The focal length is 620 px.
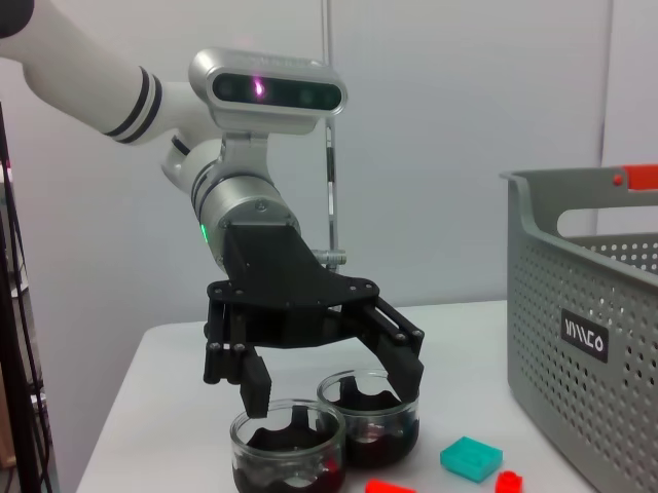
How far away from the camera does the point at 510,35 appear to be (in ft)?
2.58

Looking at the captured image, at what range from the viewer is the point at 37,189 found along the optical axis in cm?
77.6

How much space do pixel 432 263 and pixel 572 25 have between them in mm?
348

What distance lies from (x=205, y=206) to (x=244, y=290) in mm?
104

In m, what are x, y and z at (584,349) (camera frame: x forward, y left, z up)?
(0.413, -0.164, -0.066)

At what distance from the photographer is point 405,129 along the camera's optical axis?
2.629ft

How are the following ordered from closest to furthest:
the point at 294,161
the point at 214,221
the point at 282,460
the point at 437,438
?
the point at 282,460, the point at 214,221, the point at 437,438, the point at 294,161

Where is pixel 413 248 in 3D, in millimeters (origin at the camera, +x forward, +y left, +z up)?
(840, -106, 1)

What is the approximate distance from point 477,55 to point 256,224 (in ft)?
1.57

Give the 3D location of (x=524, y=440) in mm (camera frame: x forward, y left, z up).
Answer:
(494, -149, -150)

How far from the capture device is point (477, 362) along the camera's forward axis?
64.6 centimetres

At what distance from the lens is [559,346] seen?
44.9 cm

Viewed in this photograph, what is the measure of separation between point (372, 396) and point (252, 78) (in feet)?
0.81

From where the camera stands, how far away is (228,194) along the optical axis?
43.6 centimetres

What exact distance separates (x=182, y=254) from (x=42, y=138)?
21.6cm

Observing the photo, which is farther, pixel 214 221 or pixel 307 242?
pixel 307 242

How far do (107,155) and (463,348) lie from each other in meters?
0.49

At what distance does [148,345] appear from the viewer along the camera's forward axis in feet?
2.36

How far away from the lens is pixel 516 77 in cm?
79.9

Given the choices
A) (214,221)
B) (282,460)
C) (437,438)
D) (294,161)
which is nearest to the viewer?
(282,460)

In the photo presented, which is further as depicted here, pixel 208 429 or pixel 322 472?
pixel 208 429

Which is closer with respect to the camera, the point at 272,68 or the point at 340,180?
the point at 272,68

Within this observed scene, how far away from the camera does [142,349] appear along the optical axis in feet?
2.33
